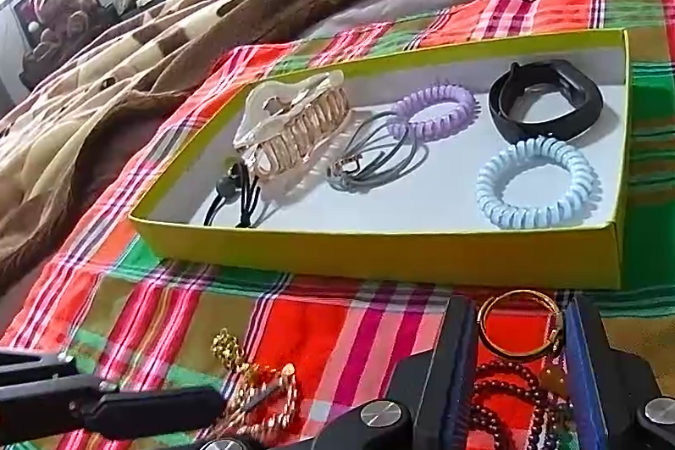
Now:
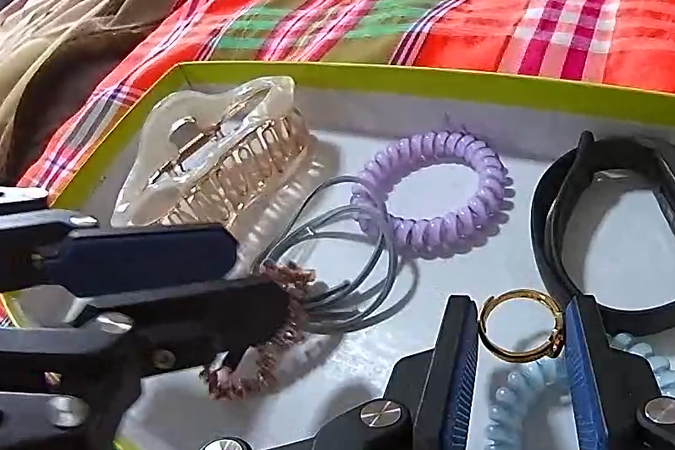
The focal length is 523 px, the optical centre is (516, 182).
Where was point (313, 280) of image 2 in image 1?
[368, 163]
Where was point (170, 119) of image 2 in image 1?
[262, 98]
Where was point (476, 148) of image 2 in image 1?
[456, 90]
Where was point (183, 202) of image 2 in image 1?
[285, 128]
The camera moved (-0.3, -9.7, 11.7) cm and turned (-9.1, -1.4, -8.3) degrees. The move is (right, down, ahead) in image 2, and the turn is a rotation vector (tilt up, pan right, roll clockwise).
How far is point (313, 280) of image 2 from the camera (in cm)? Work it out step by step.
Match in image 1: (368, 163)
Lens distortion: too large to triangulate
Depth ≈ 15.9 cm
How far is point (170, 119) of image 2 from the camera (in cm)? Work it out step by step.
Match in image 1: (262, 98)
Lens distortion: too large to triangulate
Depth ≈ 17.1 cm
